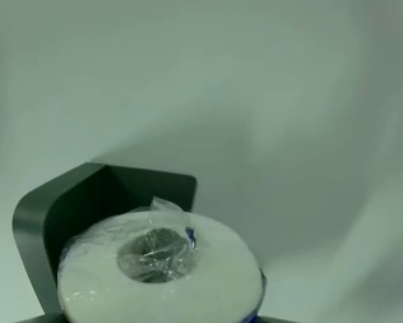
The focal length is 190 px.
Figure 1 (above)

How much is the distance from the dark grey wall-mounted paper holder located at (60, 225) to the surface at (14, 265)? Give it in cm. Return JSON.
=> {"answer_cm": 22.9}
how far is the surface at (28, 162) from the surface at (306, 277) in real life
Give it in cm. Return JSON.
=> {"answer_cm": 32.7}
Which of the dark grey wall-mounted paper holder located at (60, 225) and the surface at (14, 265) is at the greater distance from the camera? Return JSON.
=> {"answer": "surface at (14, 265)"}
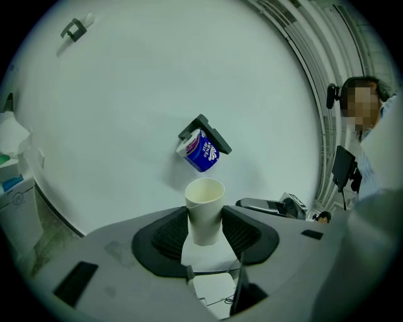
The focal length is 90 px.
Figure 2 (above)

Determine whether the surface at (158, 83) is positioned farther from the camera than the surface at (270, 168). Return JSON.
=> {"answer": false}
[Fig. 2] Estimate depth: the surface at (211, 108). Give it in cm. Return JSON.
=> {"answer_cm": 36.5}
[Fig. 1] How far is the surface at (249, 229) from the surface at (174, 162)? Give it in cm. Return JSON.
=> {"answer_cm": 9.2}
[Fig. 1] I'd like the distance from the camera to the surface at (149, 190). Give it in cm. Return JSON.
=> {"answer_cm": 15.7}
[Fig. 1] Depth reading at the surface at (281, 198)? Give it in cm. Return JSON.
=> {"answer_cm": 16.9}
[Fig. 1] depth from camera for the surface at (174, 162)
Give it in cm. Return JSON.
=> {"answer_cm": 15.6}
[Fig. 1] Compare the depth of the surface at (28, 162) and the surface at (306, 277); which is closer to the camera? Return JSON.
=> {"answer": "surface at (28, 162)"}
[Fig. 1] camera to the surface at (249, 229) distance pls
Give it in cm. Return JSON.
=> {"answer_cm": 17.4}
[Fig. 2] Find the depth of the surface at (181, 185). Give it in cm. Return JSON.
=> {"answer_cm": 40.4}
